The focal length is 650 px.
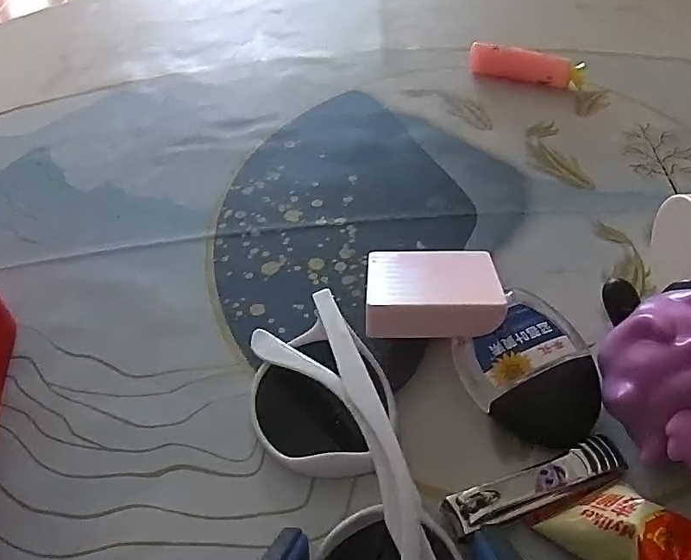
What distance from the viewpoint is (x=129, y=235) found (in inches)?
9.82

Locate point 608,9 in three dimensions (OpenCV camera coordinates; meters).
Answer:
(0.172, -0.192, 0.389)

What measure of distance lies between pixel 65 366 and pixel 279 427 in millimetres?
83

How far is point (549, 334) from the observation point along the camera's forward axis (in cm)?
18.3

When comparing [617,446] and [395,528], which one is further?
[617,446]

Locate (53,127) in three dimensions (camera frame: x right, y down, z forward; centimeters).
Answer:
(-15.5, -8.6, 31.7)

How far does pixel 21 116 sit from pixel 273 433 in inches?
10.53

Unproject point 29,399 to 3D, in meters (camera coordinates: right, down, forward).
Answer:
(-0.108, 0.037, 0.199)

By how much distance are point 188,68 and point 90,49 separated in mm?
93

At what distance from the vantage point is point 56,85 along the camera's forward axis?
1.156 feet

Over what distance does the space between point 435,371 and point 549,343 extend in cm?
3.7

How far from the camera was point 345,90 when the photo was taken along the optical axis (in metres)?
0.312

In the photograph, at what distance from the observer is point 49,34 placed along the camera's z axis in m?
0.415

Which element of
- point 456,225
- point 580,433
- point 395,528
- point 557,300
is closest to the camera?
point 395,528

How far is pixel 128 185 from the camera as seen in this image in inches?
10.73

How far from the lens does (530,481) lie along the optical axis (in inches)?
6.38

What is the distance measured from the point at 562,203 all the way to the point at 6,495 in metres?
0.227

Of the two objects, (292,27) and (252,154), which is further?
(292,27)

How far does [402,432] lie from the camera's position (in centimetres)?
18.2

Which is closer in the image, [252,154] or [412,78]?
[252,154]

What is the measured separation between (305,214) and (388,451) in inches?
4.80

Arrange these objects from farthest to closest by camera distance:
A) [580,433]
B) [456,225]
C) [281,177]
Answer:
1. [281,177]
2. [456,225]
3. [580,433]

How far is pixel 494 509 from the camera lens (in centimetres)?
15.4
